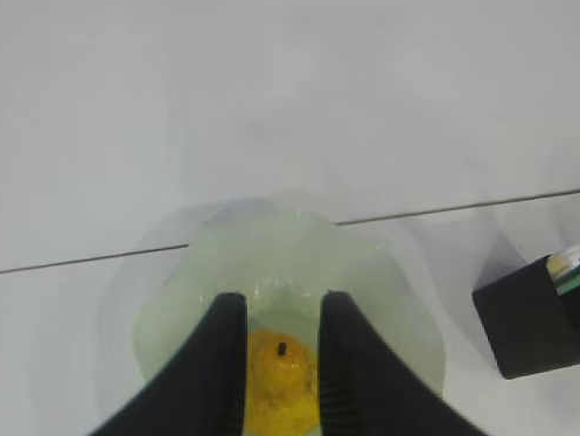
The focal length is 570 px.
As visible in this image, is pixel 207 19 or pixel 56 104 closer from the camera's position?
pixel 56 104

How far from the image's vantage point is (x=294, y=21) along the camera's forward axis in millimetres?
577

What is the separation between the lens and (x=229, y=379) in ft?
0.30

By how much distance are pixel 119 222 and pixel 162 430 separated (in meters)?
0.41

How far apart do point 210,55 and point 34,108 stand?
0.17 metres

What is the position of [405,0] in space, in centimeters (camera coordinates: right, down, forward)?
(12.7, -23.8, 62.3)

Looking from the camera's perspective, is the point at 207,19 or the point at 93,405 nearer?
the point at 93,405

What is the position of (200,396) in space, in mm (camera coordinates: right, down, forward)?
(-12, 25, 81)

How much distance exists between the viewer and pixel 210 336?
9.8 centimetres

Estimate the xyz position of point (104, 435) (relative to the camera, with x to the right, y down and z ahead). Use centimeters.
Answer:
(-2.3, 2.7, 7.2)

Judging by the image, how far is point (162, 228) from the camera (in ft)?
1.53

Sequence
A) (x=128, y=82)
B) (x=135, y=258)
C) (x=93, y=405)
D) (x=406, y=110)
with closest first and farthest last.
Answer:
(x=93, y=405)
(x=135, y=258)
(x=128, y=82)
(x=406, y=110)

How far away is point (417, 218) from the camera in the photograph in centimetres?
52.4

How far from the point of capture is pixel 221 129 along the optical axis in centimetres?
51.2

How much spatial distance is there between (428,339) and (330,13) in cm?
34.8

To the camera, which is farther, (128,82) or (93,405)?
(128,82)

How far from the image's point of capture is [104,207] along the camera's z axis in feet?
1.52

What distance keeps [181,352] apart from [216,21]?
0.51 meters

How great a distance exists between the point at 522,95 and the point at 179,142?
0.36 metres

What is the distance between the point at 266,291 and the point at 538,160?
31.6 cm

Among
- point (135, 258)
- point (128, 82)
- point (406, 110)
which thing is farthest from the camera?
point (406, 110)

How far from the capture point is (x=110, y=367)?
1.379ft

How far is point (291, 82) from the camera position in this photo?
54.9 centimetres
